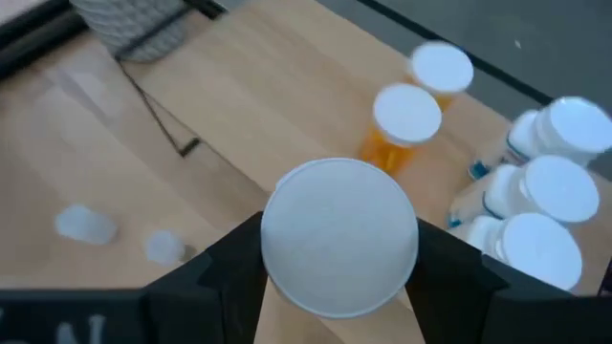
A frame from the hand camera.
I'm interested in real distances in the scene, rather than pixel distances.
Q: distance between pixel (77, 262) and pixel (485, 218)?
approximately 0.415 meters

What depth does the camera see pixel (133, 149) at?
approximately 0.419 meters

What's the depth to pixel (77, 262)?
approximately 0.358 meters

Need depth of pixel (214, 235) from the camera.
approximately 0.379 meters

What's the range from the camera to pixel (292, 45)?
approximately 0.311 meters

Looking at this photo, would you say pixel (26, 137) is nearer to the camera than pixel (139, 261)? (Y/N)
N

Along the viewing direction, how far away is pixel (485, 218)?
approximately 0.181 meters

